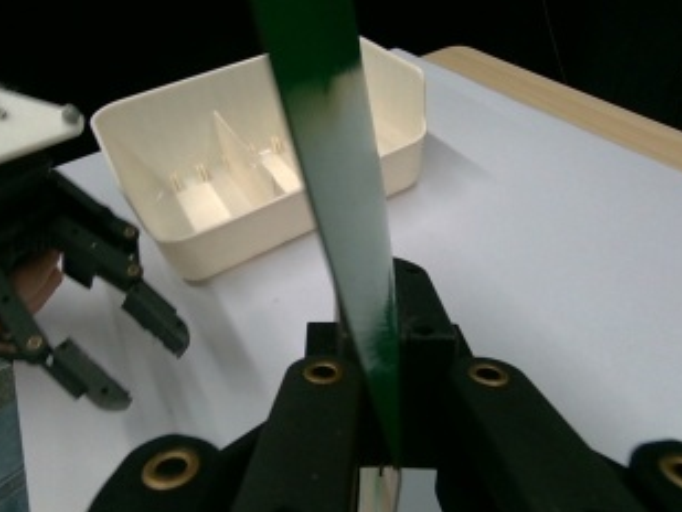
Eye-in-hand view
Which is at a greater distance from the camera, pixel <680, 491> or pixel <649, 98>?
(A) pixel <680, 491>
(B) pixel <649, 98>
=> B
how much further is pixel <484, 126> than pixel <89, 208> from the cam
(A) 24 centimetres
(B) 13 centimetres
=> A
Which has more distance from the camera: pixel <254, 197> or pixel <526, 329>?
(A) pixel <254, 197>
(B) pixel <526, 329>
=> A
